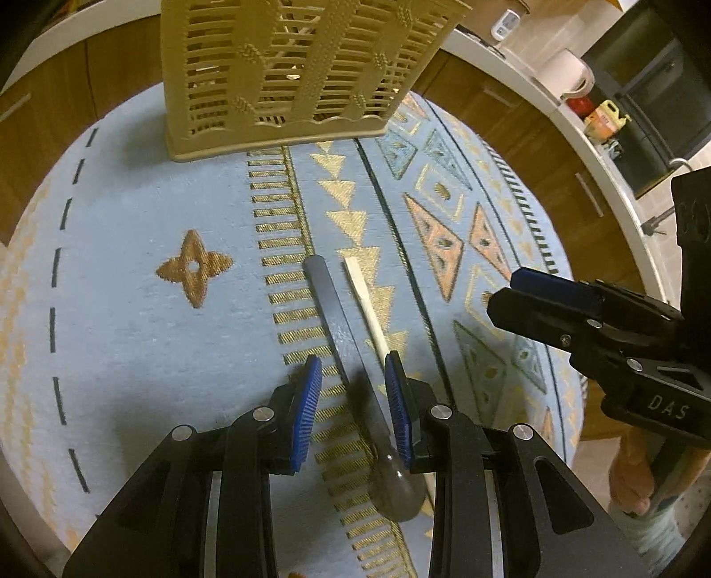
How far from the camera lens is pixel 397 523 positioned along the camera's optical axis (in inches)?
4.55

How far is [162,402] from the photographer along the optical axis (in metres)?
0.10

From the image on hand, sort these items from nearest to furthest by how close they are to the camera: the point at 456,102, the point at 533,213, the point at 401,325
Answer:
the point at 401,325, the point at 533,213, the point at 456,102

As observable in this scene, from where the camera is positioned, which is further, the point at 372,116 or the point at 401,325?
the point at 372,116

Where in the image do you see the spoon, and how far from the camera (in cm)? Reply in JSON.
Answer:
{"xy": [351, 356], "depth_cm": 14.2}

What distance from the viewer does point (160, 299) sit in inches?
4.49

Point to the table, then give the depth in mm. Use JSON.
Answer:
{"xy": [133, 267], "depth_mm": 112}

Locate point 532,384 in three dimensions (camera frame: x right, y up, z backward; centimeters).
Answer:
(15.0, -7.6, -18.7)

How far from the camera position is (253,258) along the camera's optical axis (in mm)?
140

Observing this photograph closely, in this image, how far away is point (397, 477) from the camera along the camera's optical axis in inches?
4.75

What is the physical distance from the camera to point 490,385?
16.9cm

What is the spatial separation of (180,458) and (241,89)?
0.571 feet

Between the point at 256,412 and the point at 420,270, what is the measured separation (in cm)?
13.5

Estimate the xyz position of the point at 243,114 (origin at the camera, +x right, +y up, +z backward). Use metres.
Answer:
(-0.069, 0.111, -0.132)

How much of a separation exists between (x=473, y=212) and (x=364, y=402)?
0.614ft

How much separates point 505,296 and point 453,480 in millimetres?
82

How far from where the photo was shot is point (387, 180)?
0.20 metres

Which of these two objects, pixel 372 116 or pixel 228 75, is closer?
pixel 228 75

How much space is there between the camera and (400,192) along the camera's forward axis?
19.5 cm
